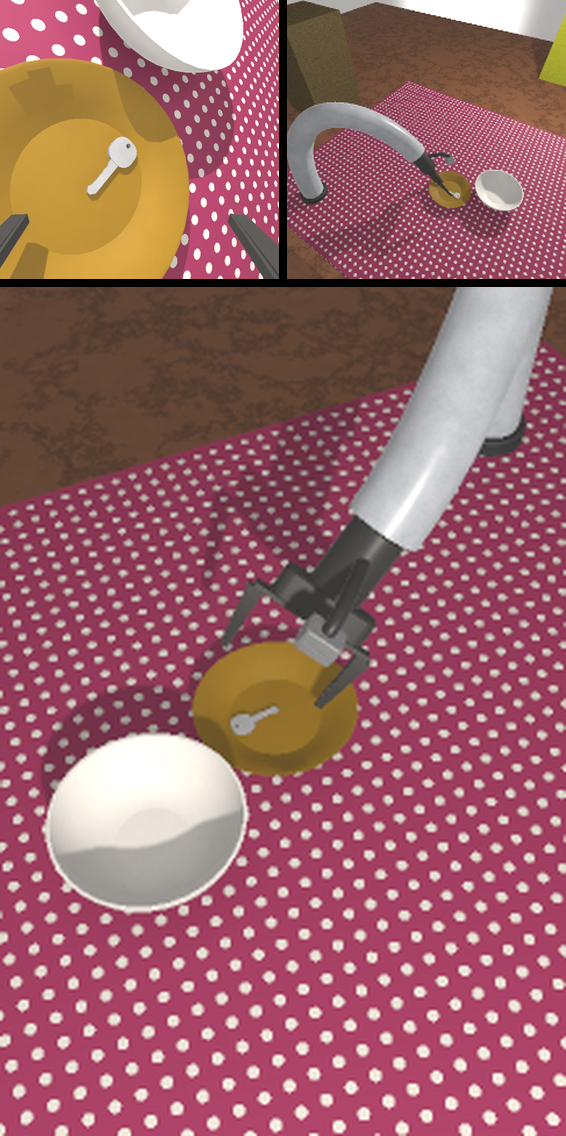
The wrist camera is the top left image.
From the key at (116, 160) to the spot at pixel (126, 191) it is 2.5 cm.
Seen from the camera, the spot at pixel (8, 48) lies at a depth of 10.8 cm.
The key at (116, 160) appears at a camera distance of 12.9 cm.
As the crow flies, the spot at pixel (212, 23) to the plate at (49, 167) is 21.9 cm.
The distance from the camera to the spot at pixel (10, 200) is 9.3 cm.
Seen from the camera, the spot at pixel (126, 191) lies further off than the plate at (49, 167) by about 2.6 cm.
